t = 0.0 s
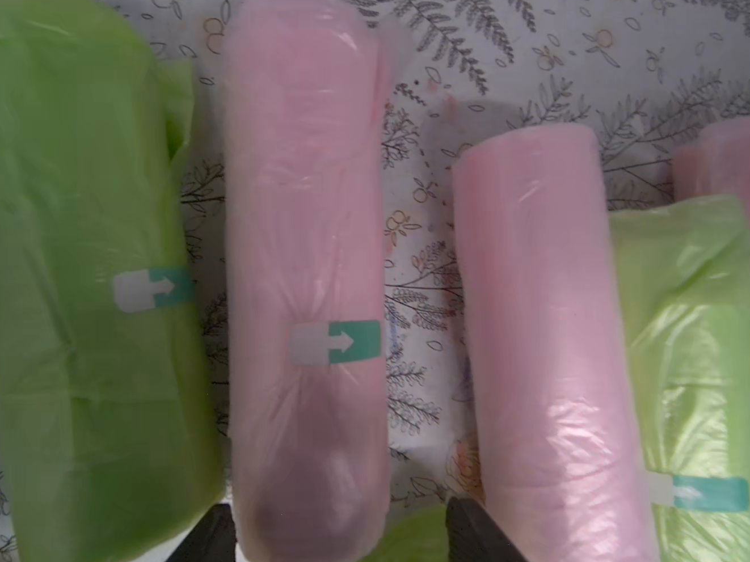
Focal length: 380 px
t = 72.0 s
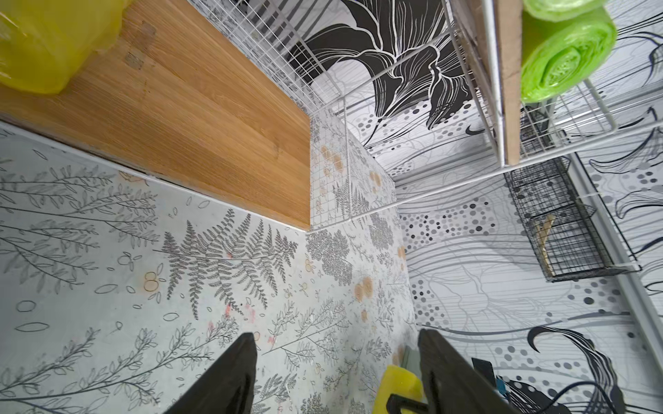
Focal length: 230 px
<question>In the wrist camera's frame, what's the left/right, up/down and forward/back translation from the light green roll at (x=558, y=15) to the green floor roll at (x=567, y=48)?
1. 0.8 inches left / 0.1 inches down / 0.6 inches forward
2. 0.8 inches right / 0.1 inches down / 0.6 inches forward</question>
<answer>2. 0.8 inches right / 0.1 inches down / 0.6 inches forward</answer>
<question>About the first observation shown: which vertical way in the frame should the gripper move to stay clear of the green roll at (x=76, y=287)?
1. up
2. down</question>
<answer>2. down</answer>
